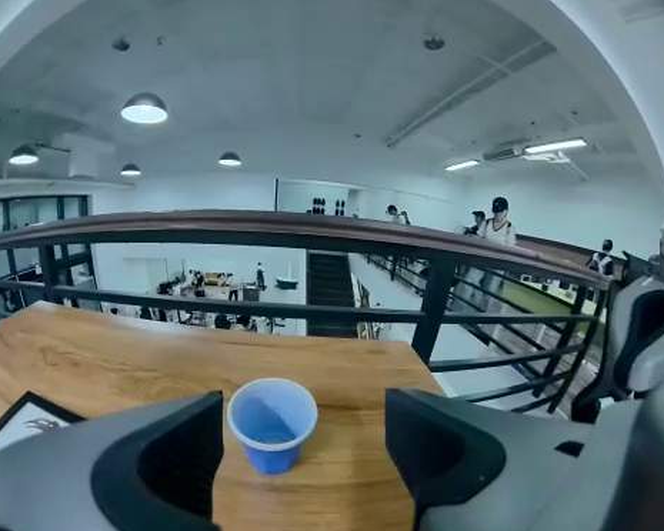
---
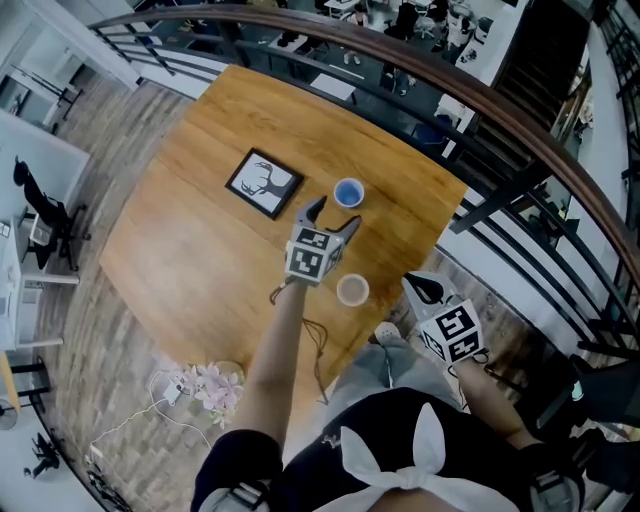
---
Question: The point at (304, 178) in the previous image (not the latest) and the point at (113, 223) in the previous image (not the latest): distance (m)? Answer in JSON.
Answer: {"answer_m": 5.32}

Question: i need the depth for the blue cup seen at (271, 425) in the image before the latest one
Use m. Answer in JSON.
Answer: {"answer_m": 0.18}

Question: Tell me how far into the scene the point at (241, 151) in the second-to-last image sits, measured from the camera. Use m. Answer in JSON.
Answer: {"answer_m": 4.69}

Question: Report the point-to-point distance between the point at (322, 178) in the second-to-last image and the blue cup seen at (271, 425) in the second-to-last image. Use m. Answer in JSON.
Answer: {"answer_m": 5.70}

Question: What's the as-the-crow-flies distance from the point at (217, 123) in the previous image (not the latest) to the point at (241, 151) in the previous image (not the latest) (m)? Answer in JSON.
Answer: {"answer_m": 0.85}

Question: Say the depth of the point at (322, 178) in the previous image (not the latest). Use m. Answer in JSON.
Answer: {"answer_m": 5.37}

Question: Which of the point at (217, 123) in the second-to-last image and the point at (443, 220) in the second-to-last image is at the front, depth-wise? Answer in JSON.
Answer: {"answer": "point at (217, 123) in the second-to-last image"}

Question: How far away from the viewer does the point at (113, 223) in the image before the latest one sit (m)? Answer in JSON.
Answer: {"answer_m": 0.39}

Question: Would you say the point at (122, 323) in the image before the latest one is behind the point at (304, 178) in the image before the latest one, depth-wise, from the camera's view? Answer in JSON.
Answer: {"answer": false}

